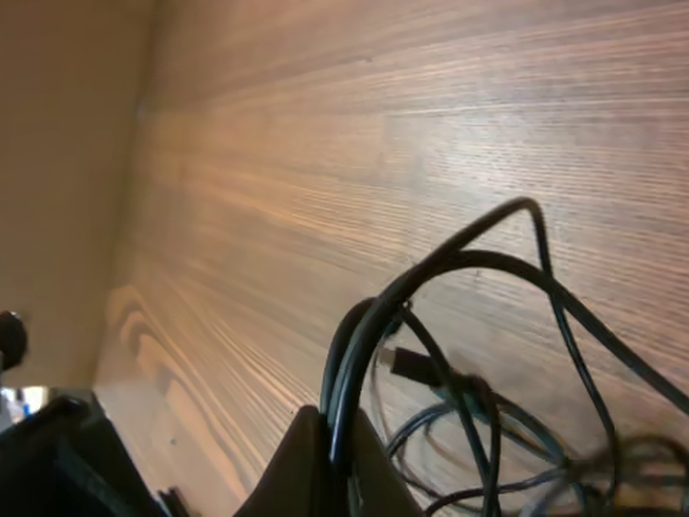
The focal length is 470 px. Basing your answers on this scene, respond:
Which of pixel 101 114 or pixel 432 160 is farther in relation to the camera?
pixel 101 114

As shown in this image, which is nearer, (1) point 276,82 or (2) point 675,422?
(2) point 675,422

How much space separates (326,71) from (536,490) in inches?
13.36

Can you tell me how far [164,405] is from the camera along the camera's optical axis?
1.967 ft

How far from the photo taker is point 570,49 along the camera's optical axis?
0.794ft

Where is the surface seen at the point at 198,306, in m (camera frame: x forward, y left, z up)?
(0.545, 0.172, -0.057)

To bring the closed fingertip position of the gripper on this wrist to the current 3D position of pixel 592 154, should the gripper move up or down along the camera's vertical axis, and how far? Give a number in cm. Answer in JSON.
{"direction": "up", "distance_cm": 8.6}

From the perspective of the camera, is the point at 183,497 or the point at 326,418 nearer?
the point at 326,418

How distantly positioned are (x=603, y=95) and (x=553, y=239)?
0.240 feet

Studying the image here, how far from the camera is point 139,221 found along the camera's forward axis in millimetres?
725

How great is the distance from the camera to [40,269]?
76.4 cm

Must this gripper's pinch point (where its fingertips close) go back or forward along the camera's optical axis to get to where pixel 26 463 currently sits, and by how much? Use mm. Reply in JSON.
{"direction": "forward", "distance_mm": 75}

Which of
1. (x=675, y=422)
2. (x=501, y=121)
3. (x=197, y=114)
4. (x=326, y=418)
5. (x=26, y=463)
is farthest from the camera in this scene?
(x=197, y=114)

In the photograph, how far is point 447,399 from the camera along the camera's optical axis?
281mm

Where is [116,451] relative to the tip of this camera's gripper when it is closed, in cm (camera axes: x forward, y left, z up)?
(8.6, 8.8, -4.2)

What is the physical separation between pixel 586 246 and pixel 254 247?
0.310 meters

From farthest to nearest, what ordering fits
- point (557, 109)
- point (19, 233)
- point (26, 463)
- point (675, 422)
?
point (19, 233)
point (557, 109)
point (675, 422)
point (26, 463)

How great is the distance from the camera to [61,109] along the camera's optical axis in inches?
28.73

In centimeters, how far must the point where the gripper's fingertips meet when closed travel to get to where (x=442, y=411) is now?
20.5

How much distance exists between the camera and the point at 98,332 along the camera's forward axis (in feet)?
2.778

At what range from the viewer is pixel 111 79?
0.764m

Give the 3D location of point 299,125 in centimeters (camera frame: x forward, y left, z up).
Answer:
(41.9, 4.1, 12.0)

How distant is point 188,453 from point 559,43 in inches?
21.03

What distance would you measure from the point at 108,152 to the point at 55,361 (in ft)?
1.253

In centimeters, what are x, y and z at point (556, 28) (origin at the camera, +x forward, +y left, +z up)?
(24.9, -11.3, 12.3)

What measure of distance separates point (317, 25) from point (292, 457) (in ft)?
1.363

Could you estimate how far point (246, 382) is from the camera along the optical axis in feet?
1.480
